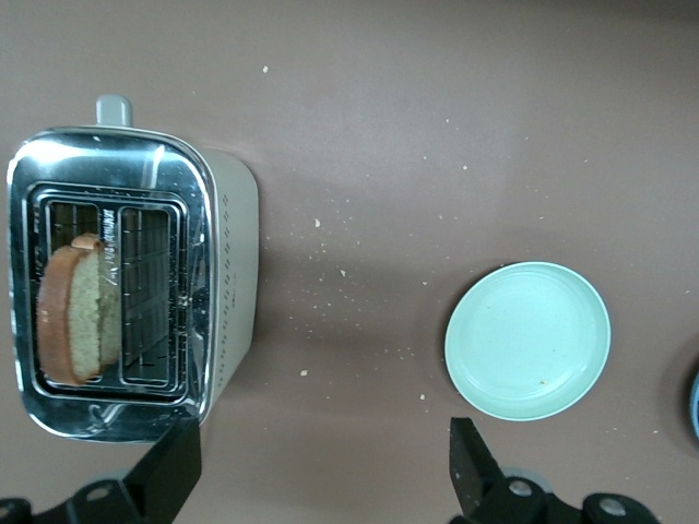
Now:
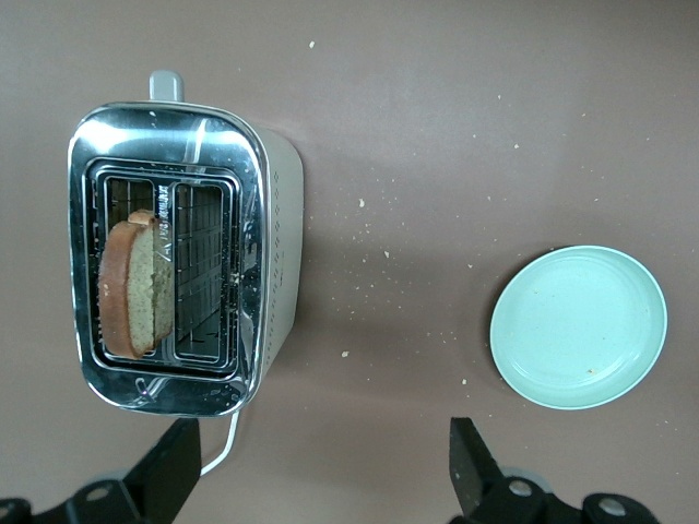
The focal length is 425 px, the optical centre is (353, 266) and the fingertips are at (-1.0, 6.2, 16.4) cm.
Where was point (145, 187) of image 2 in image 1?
[92, 210]
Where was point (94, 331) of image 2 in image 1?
[35, 358]
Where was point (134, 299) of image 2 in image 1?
[76, 325]
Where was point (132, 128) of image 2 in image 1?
[76, 153]
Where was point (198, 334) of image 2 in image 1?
[148, 358]
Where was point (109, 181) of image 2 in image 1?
[53, 205]
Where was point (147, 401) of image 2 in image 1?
[102, 428]
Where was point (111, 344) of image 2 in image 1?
[51, 372]
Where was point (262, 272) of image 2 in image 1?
[211, 294]
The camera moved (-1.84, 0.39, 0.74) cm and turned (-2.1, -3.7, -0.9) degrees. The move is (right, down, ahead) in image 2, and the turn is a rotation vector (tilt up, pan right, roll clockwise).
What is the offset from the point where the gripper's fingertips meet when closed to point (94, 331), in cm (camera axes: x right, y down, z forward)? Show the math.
In image 1: (35, 358)
Lens distortion: small, but the point shifts too little to triangulate reliably
Estimated depth ≈ 33.4 cm
Right of the camera ≈ -20.6 cm
Down from the camera ≈ 5.1 cm
Offset = (right, down, depth) − fingertips = (-20.6, 5.1, 33.4) − (-1.0, 6.2, 16.4) = (-19.6, -1.1, 17.0) cm
Between the fingers? no
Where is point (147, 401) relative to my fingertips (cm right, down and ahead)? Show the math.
In image 1: (102, 428)
Lens distortion: small
With the camera's turn undone = (102, 428) rotated by (2.1, 3.7, 0.9) degrees = (138, 402)
Shift in x = 138 − 147 = -9 px, too small to triangulate
Estimated depth ≈ 34.4 cm
Right of the camera = (x − centre x) × depth / focal length = (147 − 353) × 34.4 / 425 = -16.7 cm
Down from the camera = (y − centre y) × depth / focal length = (401 − 266) × 34.4 / 425 = 10.9 cm
Offset = (right, down, depth) − fingertips = (-16.7, 10.9, 34.4) − (-1.0, 6.2, 16.4) = (-15.7, 4.7, 18.0) cm
Between the fingers? no
